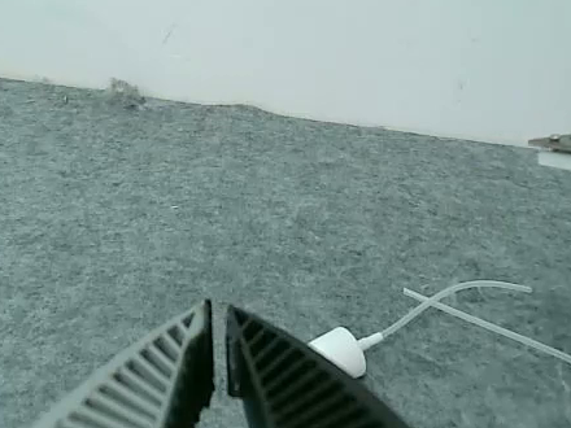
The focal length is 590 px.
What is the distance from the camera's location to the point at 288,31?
17.82 inches

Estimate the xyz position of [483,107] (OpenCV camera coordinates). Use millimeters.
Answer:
(155, -84, 469)

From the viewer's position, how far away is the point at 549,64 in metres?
0.44

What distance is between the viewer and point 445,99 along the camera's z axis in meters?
0.47

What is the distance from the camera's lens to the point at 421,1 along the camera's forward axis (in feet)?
1.39

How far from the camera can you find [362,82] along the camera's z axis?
0.47 m

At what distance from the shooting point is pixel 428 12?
0.43 metres

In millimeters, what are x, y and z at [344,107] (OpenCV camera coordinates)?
(48, -88, 485)

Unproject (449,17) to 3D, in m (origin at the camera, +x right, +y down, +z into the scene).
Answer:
(0.117, -0.140, 0.426)

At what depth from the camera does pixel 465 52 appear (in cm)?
44.0

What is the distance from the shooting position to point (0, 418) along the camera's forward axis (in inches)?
9.38

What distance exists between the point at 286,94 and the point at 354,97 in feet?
0.18

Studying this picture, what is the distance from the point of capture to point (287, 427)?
9.2cm

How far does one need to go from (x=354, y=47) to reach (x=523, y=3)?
0.12 m
